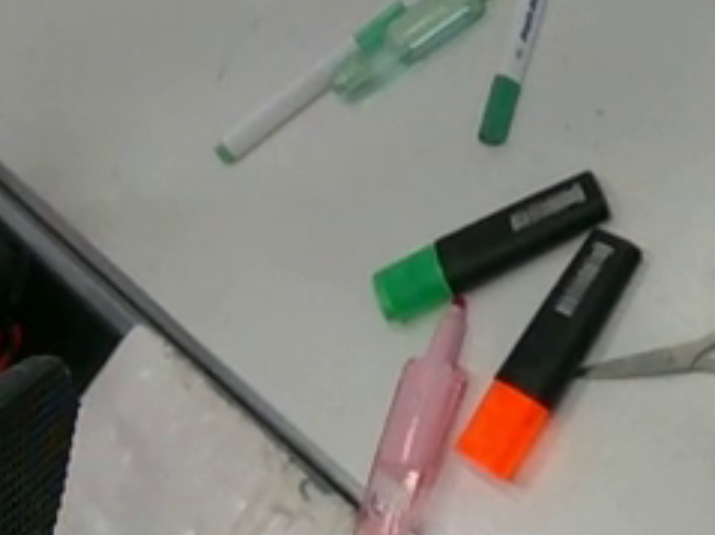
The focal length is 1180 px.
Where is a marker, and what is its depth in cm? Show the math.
Location: (554, 348)
Edge pixels: (481, 468), (618, 237)
Apparent size = √((618 - 481)² + (468 - 237)²) = 269 px
True size ≈ 10.4 cm
Depth = focal length · true size / apparent size = 1180 · 10.4 / 269 = 45.6 cm
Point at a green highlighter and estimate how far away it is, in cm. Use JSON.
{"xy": [408, 34], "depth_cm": 57.0}
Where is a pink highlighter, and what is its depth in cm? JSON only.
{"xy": [414, 443], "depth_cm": 46.1}
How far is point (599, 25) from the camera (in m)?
0.527
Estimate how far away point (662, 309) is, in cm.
45.0
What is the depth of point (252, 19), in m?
0.648
